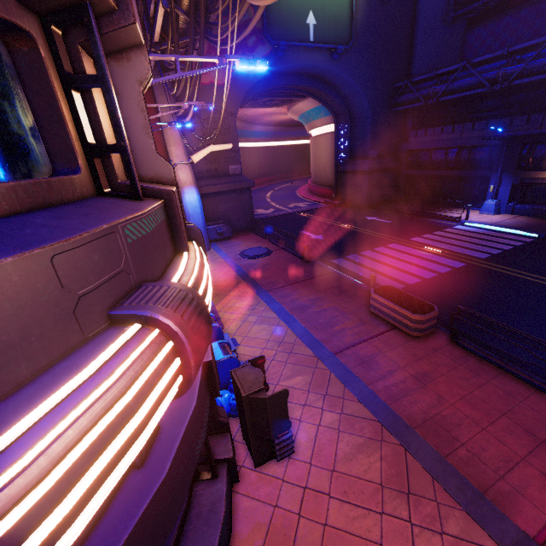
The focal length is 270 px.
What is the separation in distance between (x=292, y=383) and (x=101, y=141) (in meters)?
6.74

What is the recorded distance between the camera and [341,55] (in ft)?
73.4

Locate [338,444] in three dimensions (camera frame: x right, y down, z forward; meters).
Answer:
(1.38, 3.62, 5.78)

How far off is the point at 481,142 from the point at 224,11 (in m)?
20.8

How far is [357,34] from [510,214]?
1882 centimetres

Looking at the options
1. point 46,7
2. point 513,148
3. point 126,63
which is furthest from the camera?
point 513,148

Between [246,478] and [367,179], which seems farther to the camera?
[367,179]

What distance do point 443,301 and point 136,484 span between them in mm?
11556

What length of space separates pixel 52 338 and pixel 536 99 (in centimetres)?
2748

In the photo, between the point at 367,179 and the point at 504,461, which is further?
the point at 367,179

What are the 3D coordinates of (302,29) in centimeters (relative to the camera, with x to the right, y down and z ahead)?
(215, -1776, 1991)

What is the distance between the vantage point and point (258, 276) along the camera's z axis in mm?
14156

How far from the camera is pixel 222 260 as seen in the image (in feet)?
55.4

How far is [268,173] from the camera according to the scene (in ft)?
204

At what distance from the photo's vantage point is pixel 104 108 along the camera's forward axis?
2969 millimetres

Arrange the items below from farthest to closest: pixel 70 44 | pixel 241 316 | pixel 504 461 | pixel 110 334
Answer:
pixel 241 316 > pixel 504 461 > pixel 70 44 > pixel 110 334

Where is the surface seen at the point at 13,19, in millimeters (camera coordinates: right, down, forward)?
(-1817, -1775, 1909)

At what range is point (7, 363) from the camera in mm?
1407

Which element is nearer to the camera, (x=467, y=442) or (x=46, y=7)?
(x=46, y=7)

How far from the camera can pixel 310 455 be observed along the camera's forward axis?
561 cm

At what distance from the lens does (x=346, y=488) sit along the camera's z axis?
502 cm

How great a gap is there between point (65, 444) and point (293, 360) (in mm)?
7392

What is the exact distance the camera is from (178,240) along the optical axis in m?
3.33
